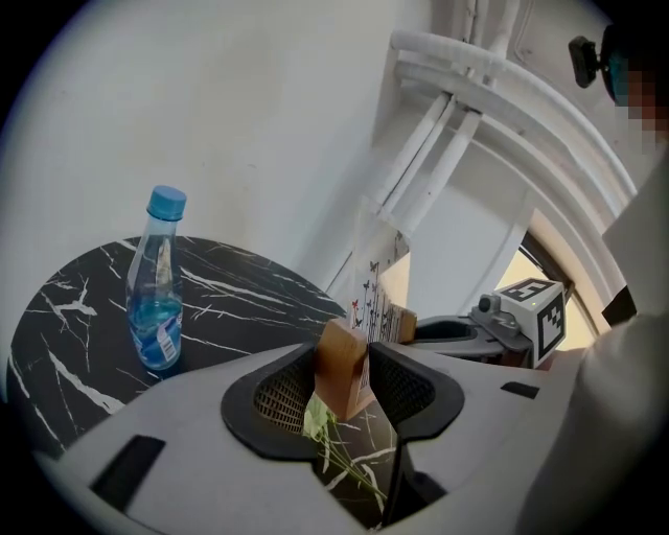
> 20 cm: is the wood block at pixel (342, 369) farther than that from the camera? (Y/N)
N
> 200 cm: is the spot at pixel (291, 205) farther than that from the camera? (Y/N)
N
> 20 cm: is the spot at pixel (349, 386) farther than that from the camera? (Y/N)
N
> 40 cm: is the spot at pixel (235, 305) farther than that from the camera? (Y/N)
N
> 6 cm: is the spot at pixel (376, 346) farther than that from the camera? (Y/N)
Y
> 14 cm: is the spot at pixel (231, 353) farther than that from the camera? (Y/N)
Y
